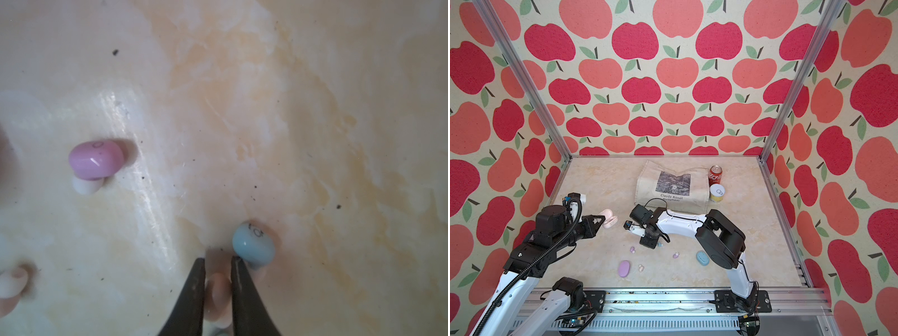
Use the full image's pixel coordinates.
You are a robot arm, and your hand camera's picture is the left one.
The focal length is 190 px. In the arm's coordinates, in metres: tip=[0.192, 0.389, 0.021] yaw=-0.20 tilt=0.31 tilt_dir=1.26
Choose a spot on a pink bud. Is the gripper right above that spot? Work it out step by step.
Pink bud: at (218, 291)
Spot straight below the gripper: (217, 266)
Offset right in the picture: about 0.000 m
Offset up in the picture: about -0.006 m
Picture right, in the arm's axes = (cos(yaw), sin(yaw)) = (cos(-0.20), sin(-0.20)) = (0.980, -0.199)
Picture up, in the arm's axes = (-sin(yaw), cos(yaw)) = (0.199, 0.980)
Move = offset right * picture right + offset up * picture up = 0.000 * (0.980, -0.199) + (-0.006) * (0.199, 0.980) = (-0.001, -0.006) m
Goal = tip + move = (0.192, 0.389) + (-0.001, -0.006) = (0.191, 0.383) m
Distance to move = sqrt((-0.001)^2 + (-0.006)^2) = 0.006 m
Lined up (within 0.02 m)? 0.006 < 0.02, so yes
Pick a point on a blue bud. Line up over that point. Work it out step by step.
Blue bud: at (254, 242)
Spot straight below the gripper: (217, 266)
Offset right in the picture: about 0.017 m
Offset up in the picture: about 0.016 m
Picture right, in the arm's axes = (cos(yaw), sin(yaw)) = (cos(-0.20), sin(-0.20)) = (0.980, -0.199)
Picture up, in the arm's axes = (-sin(yaw), cos(yaw)) = (0.199, 0.980)
Move = offset right * picture right + offset up * picture up = 0.017 * (0.980, -0.199) + 0.016 * (0.199, 0.980) = (0.020, 0.012) m
Goal = tip + move = (0.192, 0.389) + (0.020, 0.012) = (0.212, 0.401) m
Distance to move = sqrt(0.020^2 + 0.012^2) = 0.023 m
Lined up to begin with (within 0.02 m)? 0.023 >= 0.02, so no
